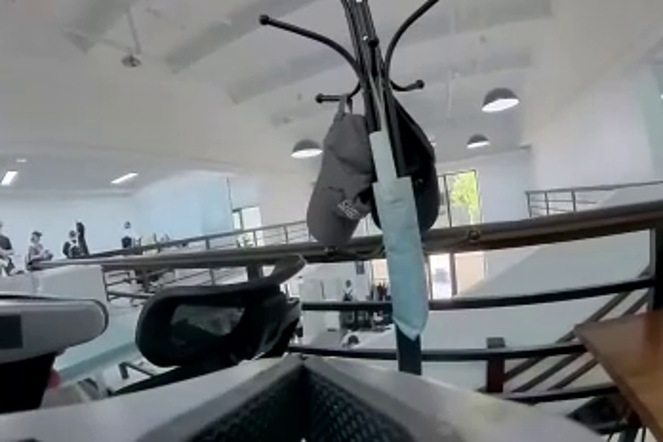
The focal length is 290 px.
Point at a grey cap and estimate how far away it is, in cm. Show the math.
Location: (340, 200)
Endpoints: (330, 244), (361, 116)
Span in the image = √((361 − 330)² + (244 − 116)²) = 132 px
Real span ≈ 26.4 cm
Depth = focal length × real span ÷ span in the image = 290 × 26.4 ÷ 132 = 58.0 cm
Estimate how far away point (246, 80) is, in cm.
463.9
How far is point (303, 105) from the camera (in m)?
5.443
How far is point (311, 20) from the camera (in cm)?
341.6
